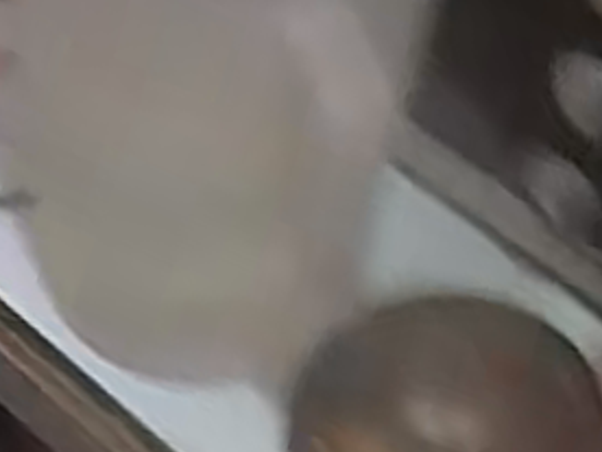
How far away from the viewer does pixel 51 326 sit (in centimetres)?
77.9

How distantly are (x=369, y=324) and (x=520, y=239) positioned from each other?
0.10 meters

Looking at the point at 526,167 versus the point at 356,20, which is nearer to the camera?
the point at 356,20

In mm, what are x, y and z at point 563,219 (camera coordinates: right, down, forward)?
(123, -3, 764)

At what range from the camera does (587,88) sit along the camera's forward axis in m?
0.71

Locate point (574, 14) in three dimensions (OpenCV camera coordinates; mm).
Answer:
(115, -89, 689)

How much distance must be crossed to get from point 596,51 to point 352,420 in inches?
7.79

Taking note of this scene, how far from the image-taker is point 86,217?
765 mm

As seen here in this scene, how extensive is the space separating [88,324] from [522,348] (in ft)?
0.68

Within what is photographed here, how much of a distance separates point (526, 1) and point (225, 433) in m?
0.24

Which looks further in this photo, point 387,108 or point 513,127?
point 513,127

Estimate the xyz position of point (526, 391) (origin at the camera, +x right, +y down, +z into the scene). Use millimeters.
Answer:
(100, 74, 724)

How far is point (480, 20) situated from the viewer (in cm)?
72.3

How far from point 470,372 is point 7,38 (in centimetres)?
29.4

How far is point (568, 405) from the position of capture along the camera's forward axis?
0.71 meters

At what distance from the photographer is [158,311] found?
772mm

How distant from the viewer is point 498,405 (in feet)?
2.38

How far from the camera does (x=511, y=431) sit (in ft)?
2.35

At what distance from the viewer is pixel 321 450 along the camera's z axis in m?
0.73

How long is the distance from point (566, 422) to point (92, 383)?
221mm
